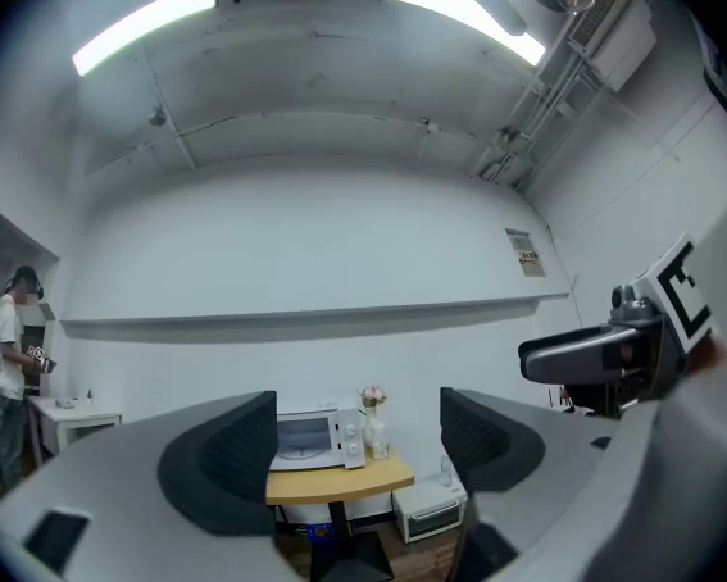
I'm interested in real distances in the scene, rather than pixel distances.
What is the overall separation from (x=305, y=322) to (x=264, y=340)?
303 millimetres

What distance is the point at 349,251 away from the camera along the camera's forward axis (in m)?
1.34

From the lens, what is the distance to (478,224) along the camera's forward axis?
1715 millimetres

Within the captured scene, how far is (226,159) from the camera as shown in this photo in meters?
1.59

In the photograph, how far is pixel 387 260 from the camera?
4.471 feet

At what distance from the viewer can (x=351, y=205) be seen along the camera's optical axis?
1.53m

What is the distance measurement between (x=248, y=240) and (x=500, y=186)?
304.9 centimetres

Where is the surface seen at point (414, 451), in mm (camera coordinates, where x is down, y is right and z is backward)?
(1058, 345, -1024)

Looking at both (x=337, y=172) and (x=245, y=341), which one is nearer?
(x=245, y=341)

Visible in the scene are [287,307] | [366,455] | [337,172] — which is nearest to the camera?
[366,455]

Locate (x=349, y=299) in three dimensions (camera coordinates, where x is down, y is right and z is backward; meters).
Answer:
(0.052, -0.088, -1.207)

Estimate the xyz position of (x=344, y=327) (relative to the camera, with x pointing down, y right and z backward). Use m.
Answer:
(0.251, -0.131, -1.301)

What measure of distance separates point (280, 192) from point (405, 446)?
2.15m

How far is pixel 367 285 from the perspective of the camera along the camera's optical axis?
1.26 m

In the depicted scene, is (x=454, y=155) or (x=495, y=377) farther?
(x=454, y=155)

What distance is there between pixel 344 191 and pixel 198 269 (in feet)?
4.32

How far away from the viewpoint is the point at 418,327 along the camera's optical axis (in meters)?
1.38

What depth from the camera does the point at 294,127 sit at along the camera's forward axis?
147.7 cm

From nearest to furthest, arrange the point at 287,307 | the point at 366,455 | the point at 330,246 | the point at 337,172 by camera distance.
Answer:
the point at 366,455, the point at 287,307, the point at 330,246, the point at 337,172

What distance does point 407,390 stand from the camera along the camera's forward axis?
119.1 cm

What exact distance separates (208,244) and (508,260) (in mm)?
2577

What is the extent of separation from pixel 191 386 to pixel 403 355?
4.873ft
